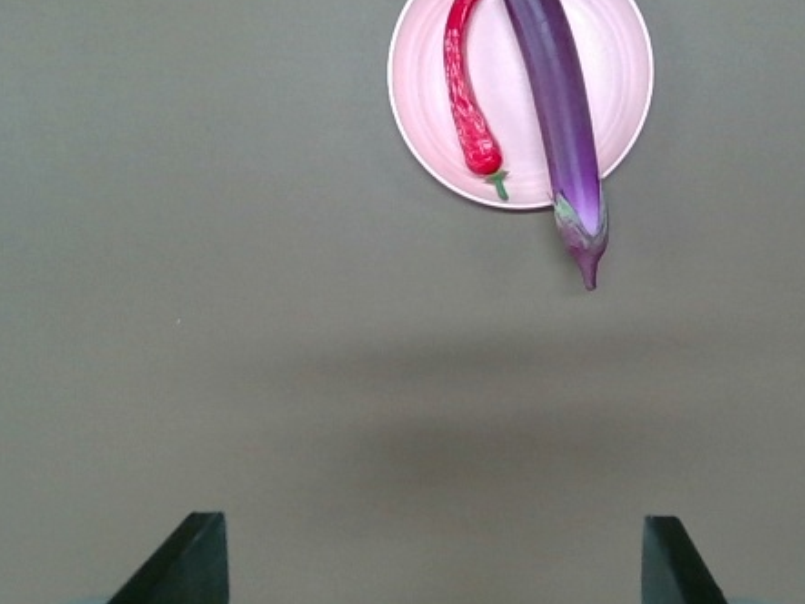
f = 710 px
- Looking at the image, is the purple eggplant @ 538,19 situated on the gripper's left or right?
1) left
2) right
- 2
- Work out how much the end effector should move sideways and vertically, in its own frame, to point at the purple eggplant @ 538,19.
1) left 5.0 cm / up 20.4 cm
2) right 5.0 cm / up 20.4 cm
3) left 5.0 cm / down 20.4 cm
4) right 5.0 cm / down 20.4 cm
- 2
